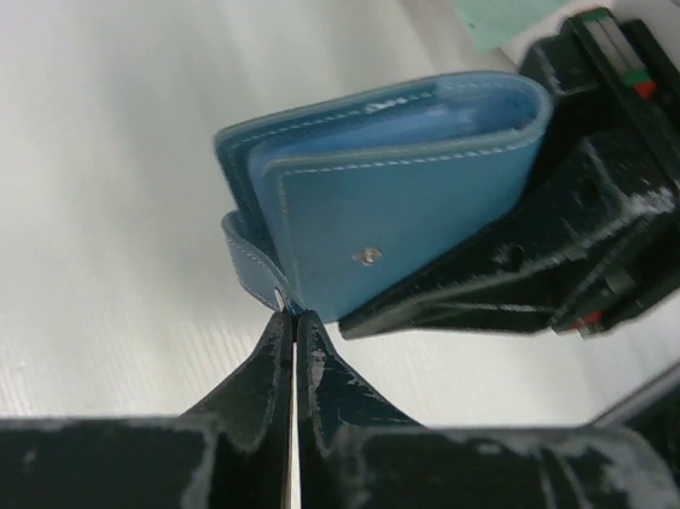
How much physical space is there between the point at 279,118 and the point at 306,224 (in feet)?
0.10

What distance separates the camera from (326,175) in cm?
12.2

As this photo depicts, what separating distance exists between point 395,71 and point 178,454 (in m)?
0.35

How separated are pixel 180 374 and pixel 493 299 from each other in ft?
0.53

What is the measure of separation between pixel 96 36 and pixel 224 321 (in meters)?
0.17

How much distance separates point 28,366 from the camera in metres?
0.23

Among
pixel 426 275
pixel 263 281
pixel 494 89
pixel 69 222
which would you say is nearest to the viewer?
pixel 494 89

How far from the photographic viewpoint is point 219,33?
30.0cm

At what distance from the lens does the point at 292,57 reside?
1.045 feet

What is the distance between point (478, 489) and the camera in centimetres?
3.1

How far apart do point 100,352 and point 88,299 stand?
27mm

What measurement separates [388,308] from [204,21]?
0.21m

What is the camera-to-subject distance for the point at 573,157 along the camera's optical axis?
0.439 feet

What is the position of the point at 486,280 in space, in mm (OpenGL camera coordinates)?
(45, -8, -165)

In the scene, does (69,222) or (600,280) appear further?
(69,222)

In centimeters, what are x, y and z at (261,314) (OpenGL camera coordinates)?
(-4.4, -3.3, -28.6)

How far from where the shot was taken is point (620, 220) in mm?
125

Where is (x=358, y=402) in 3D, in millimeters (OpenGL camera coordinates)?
(3, -23, -83)

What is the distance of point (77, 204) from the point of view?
0.829 feet

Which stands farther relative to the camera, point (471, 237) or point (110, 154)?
point (110, 154)

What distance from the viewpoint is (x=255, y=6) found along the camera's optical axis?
31.3 centimetres

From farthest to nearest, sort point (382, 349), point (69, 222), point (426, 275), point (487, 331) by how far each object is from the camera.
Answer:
point (382, 349)
point (69, 222)
point (487, 331)
point (426, 275)
